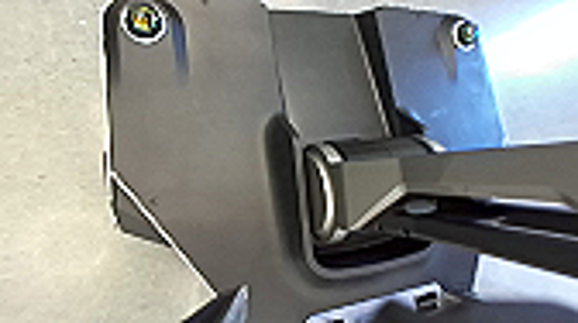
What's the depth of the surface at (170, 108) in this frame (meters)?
around 0.400 metres

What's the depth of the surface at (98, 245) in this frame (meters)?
around 0.644 metres

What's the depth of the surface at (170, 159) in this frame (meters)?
around 0.389 metres

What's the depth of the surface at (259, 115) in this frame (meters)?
around 0.428 metres

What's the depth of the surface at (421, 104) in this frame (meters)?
around 0.526 metres

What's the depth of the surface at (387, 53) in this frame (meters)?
around 0.524 metres

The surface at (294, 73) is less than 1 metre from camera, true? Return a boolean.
true

